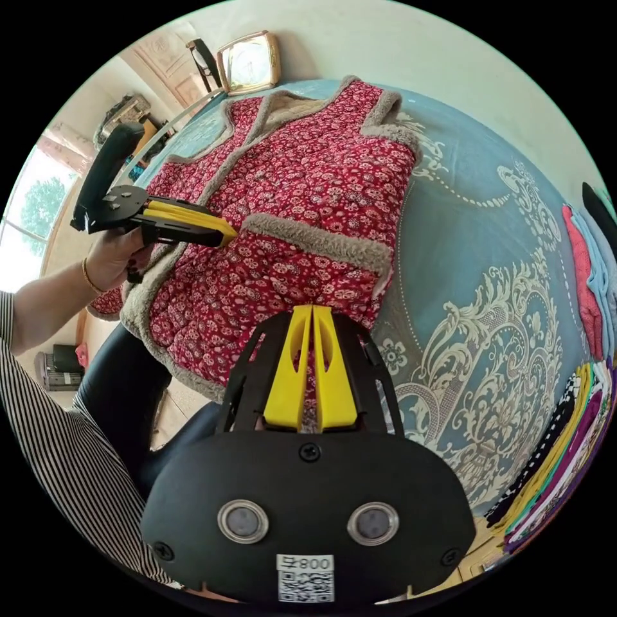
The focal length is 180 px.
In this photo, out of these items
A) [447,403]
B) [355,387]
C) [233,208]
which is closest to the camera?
[355,387]

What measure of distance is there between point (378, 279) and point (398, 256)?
6.3 cm

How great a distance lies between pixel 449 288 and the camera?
0.548ft

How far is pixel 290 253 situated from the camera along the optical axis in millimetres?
162

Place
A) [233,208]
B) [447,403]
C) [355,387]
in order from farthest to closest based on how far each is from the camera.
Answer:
1. [233,208]
2. [447,403]
3. [355,387]

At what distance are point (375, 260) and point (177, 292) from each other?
237mm

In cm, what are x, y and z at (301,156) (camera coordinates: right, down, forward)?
(-1.6, -23.1, 20.4)

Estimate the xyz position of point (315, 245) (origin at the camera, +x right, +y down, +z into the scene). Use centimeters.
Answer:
(0.3, -6.3, 15.7)

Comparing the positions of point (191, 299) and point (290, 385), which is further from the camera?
point (191, 299)

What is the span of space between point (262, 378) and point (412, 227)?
0.227 meters

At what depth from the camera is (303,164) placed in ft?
0.647

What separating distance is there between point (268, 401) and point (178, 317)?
0.627 ft

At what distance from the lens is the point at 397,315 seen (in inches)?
6.95

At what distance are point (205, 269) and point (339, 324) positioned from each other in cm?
18.3

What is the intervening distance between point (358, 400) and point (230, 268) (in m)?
0.170

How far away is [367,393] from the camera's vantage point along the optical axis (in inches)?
2.65

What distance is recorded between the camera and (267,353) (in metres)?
0.082

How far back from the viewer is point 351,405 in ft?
0.209

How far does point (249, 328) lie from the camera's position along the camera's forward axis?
0.551 feet

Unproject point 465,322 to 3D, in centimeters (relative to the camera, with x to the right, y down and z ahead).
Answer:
(17.2, 0.9, 15.8)

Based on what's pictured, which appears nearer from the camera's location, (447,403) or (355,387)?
(355,387)

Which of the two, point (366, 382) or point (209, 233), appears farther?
point (209, 233)

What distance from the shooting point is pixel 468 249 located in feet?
0.544
